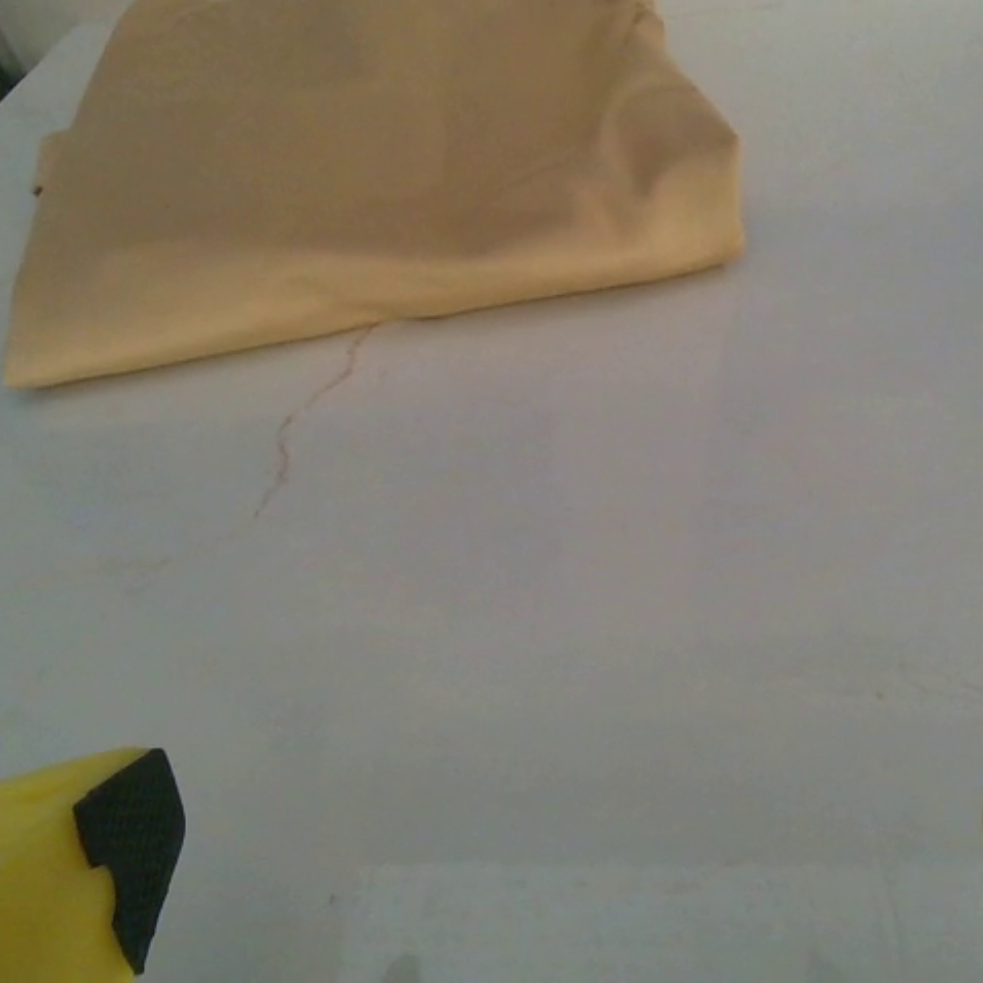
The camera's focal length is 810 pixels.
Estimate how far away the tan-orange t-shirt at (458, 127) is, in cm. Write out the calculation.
Real span ≈ 20.4 cm
Edge pixels: (37, 201), (694, 86)
Span in the image = √((694 - 37)² + (201 - 86)²) = 667 px
Distance from the camera = focal length × real span / span in the image = 810 × 20.4 / 667 = 24.8 cm
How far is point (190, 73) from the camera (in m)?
0.284
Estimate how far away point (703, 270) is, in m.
0.246
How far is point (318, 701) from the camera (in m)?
0.166
